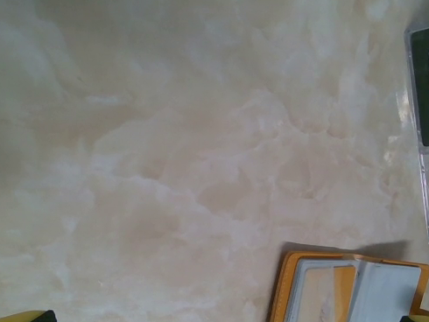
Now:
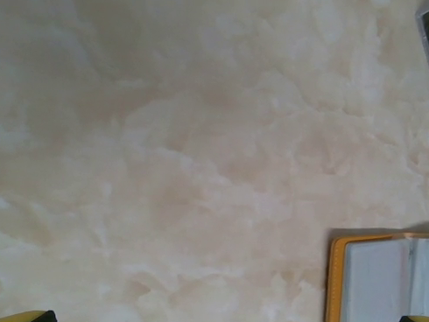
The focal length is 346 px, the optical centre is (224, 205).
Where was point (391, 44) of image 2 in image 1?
[379, 62]
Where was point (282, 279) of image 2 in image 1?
[253, 306]
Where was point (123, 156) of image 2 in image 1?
[90, 186]
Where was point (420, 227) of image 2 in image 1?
[383, 245]
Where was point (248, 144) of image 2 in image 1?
[230, 170]
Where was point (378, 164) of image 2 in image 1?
[354, 186]
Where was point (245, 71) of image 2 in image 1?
[233, 88]
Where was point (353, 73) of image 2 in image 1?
[340, 93]
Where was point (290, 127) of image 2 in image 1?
[274, 150]
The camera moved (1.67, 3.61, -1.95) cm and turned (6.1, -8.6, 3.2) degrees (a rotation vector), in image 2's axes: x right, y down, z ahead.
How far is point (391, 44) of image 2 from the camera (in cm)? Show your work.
Match in image 1: (379, 62)
Lens distortion: small
Corrected for the turn = (379, 62) rotated by (-6.1, 8.6, -3.2) degrees = (430, 84)
Shift in y = 84 - 44 = 40 px
Pixels from centre = 84 - 205 = -121 px
Depth = (focal length * move down - pixels from centre * move ahead) / shift = (346 * 3.61 - (-121) * (-1.95)) / 40 = (1249.06 - 235.95) / 40 = 1013.11 / 40 = 25.3 cm
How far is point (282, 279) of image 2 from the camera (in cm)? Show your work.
Match in image 1: (253, 306)
Lens distortion: small
Corrected for the turn = (253, 306) rotated by (-6.1, 8.6, -3.2) degrees = (316, 347)
Shift in y = 347 - 279 = 68 px
Pixels from centre = 347 - 205 = 142 px
Depth = (focal length * move down - pixels from centre * move ahead) / shift = (346 * 3.61 - 142 * (-1.95)) / 68 = (1249.06 - (-276.9)) / 68 = 1525.96 / 68 = 22.4 cm
